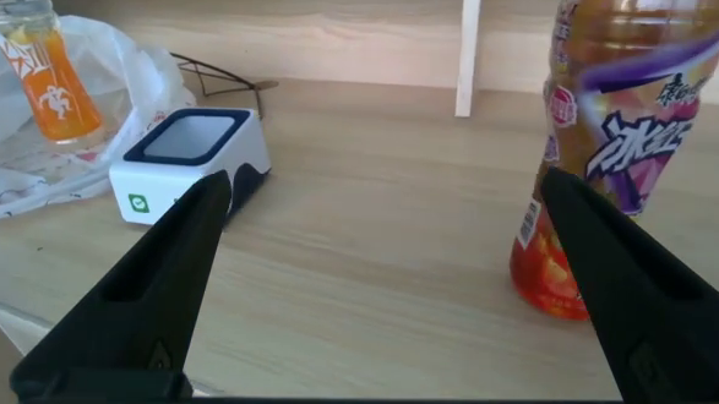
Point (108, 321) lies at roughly 0.073 m from the camera.
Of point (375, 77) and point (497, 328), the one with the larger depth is point (375, 77).
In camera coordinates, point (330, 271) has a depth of 0.303 m.
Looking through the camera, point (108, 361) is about 0.066 m away.
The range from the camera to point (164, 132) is 0.383 m.
